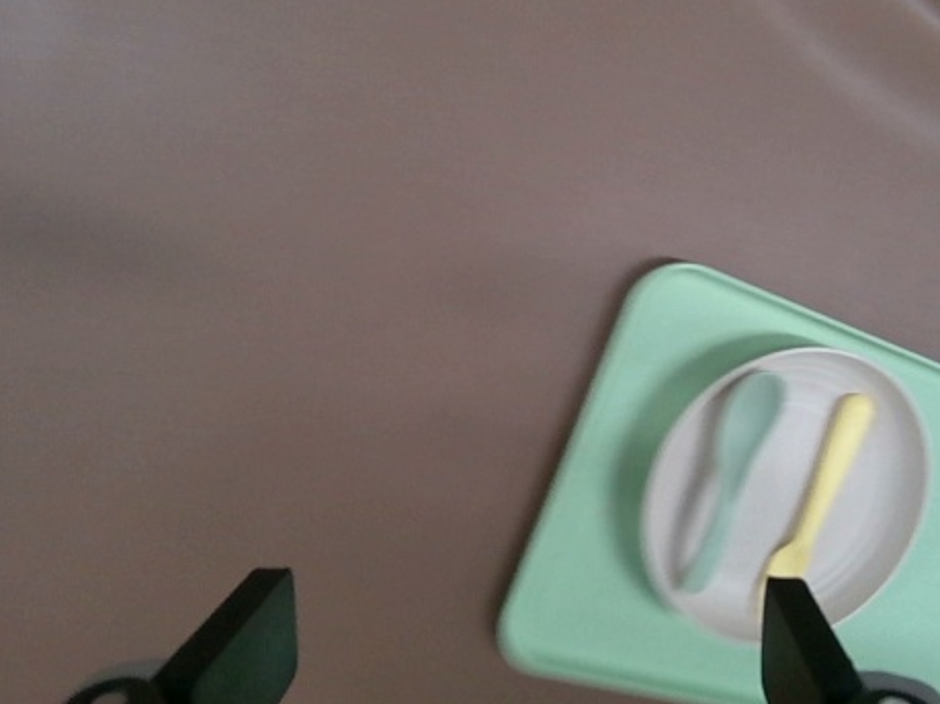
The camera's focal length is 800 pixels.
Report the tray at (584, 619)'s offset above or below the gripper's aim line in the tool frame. 15.1 cm down
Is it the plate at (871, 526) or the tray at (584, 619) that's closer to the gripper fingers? the tray
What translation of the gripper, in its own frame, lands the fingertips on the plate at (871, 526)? 20.4 cm to the right; 10.7 cm down; 35.4 cm forward
